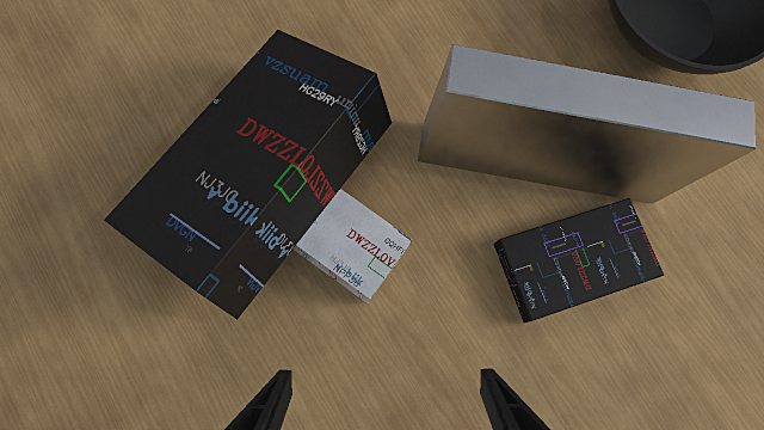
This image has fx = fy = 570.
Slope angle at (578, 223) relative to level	0°
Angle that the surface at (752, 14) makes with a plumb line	35°
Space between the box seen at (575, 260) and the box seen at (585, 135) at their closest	0.4 cm
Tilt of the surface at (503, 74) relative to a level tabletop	0°
